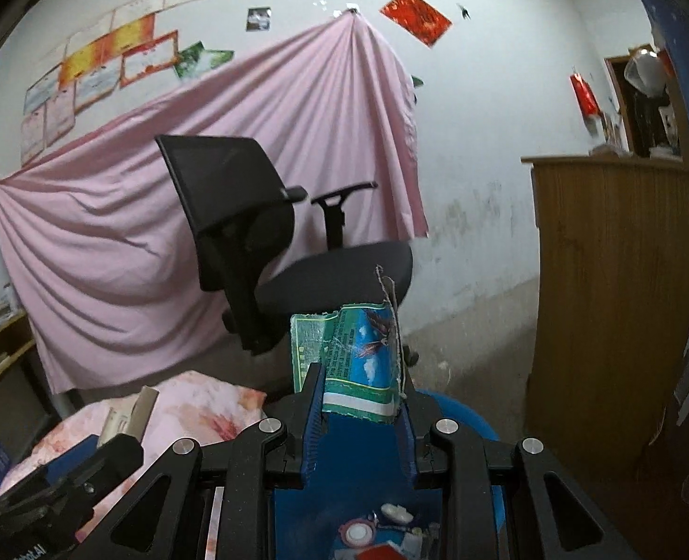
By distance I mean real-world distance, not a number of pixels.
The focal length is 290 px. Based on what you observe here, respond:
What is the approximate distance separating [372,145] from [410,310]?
743mm

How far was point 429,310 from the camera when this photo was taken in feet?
4.372

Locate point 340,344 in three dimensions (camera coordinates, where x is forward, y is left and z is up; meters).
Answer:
(0.126, 0.002, -0.029)

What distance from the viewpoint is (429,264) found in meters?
1.277

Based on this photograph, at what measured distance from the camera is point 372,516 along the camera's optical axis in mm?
359

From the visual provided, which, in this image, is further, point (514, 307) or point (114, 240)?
point (514, 307)

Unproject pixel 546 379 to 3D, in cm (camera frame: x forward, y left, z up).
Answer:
(55.1, -49.7, -23.9)

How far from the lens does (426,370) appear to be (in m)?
1.032

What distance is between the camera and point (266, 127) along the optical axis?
0.921m

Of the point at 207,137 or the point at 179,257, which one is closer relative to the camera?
the point at 207,137

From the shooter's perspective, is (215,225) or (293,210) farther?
(293,210)

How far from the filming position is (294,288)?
0.619 metres

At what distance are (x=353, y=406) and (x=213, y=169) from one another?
748 millimetres

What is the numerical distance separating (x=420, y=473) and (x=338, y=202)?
92.6 centimetres

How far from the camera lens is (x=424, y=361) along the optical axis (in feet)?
3.583

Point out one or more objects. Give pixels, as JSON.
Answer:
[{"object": "wooden cabinet", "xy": [608, 288]}]

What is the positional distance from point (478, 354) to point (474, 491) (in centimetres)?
114.7

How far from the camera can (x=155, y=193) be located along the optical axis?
83.2 centimetres
